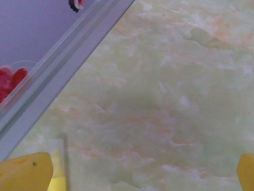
Q1. gap between jaw tips and the wall rail @ (76, 49)? Use a full sentence.
A1. Right now, the wall rail @ (76, 49) is 20.4 cm from the gripper tips.

